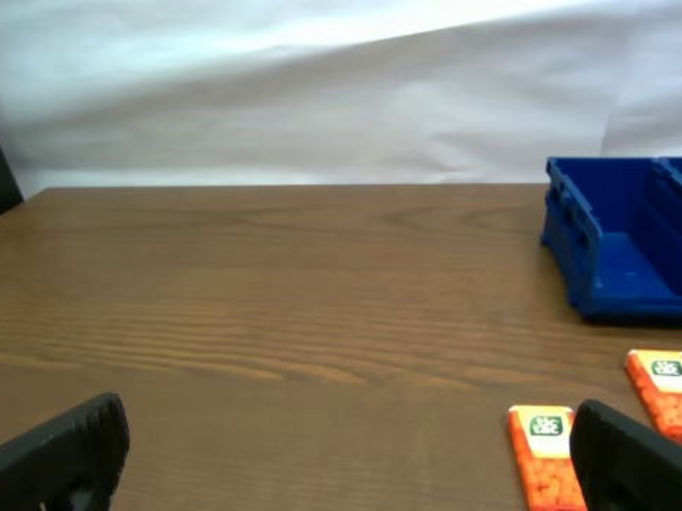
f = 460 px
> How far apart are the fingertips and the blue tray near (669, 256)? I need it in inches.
The distance from the fingertips to the blue tray near (669, 256) is 16.1 inches.
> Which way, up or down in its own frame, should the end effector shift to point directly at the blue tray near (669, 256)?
For pointing at the blue tray near (669, 256), the required vertical shift in the tool frame is down.
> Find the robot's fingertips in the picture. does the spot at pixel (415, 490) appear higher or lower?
In the picture, the spot at pixel (415, 490) appears lower than the robot's fingertips.
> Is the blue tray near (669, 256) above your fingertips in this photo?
Yes.
